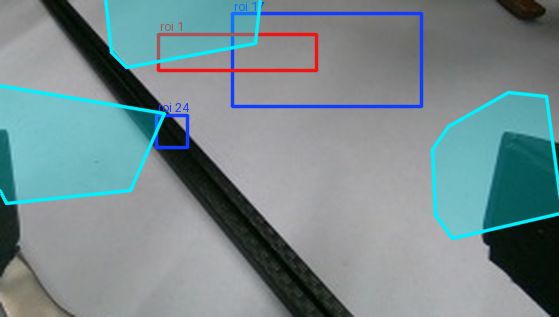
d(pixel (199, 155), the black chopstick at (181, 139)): 0.9cm.
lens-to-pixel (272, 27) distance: 23.3cm.
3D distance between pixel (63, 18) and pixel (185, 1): 6.1cm.
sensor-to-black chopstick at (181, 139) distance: 17.4cm.
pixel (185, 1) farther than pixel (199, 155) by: 5.8cm.
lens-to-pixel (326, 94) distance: 21.3cm.
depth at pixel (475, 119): 22.7cm.
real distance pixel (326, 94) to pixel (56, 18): 12.4cm.
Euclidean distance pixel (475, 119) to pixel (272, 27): 10.0cm.
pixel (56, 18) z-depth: 20.0cm.
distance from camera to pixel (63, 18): 19.9cm.
